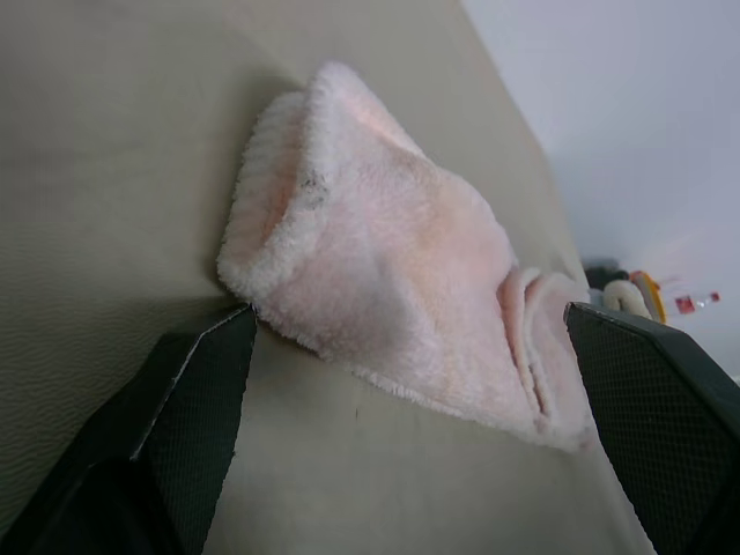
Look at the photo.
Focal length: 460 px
the point at (42, 204) distance to camera: 74 mm
real distance the point at (199, 123) to the point at (42, 204): 42 mm
the point at (148, 232) range from camera: 88 mm
